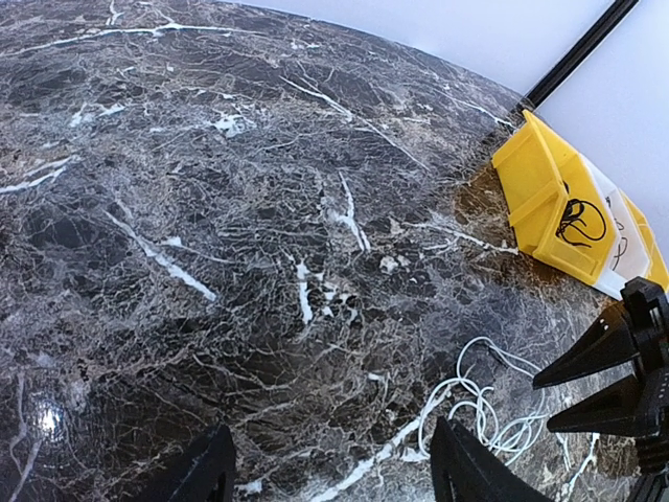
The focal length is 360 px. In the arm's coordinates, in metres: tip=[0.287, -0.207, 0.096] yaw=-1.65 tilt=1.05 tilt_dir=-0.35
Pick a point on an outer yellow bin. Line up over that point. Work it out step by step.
Outer yellow bin: at (535, 162)
Going straight down, the gripper lands at: (260, 447)
Gap right in the picture ≈ 0.253 m
Gap up in the picture ≈ 0.255 m
Picture right, in the arm's axes = (cos(yaw), sin(yaw)) = (cos(-1.65), sin(-1.65)) = (-0.079, -0.997)
Picture up, in the arm's axes = (-sin(yaw), cos(yaw)) = (0.997, -0.079)
Move = gap right * picture right + gap up * picture up = 0.253 * (-0.079, -0.997) + 0.255 * (0.997, -0.079) = (0.234, -0.272) m
Target = tip + move = (0.287, -0.207) + (0.234, -0.272) = (0.521, -0.479) m
Distance to move = sqrt(0.234^2 + (-0.272)^2) = 0.359 m
Already lined up (within 0.02 m)? 0.359 >= 0.02, so no
